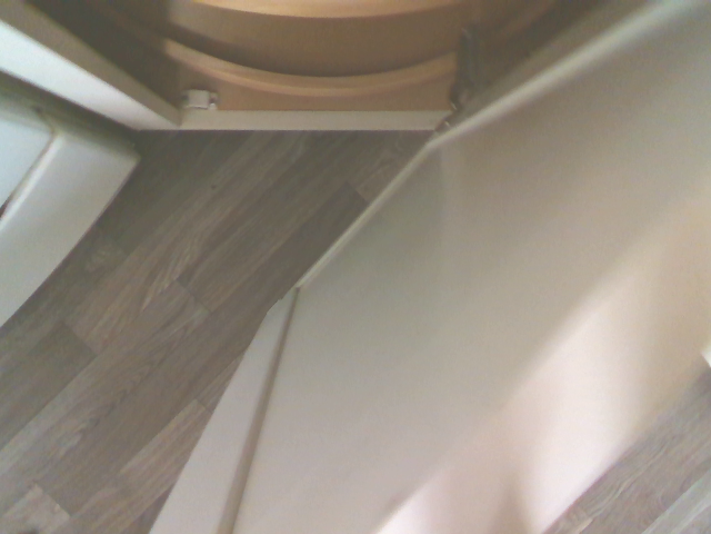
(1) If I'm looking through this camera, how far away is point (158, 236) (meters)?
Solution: 0.87 meters.
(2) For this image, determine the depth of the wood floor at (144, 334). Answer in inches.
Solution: 35 inches.
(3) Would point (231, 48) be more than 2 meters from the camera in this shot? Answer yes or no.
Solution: No.
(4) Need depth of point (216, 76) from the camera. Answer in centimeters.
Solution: 73 centimeters.
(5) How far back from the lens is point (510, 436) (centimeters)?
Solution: 10 centimeters.
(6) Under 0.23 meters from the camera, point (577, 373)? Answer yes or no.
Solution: Yes.
